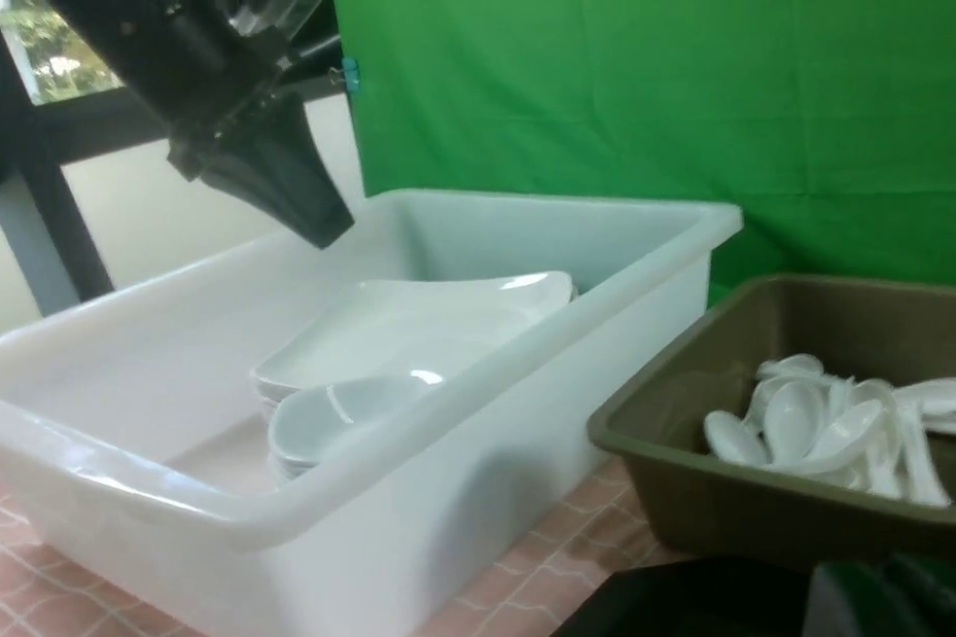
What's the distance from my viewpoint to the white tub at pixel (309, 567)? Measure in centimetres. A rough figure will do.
about 46 cm
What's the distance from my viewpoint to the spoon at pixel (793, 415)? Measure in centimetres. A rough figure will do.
about 65 cm
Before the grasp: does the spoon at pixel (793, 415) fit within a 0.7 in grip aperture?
no
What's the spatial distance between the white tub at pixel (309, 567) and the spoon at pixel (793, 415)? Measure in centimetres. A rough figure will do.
about 35 cm
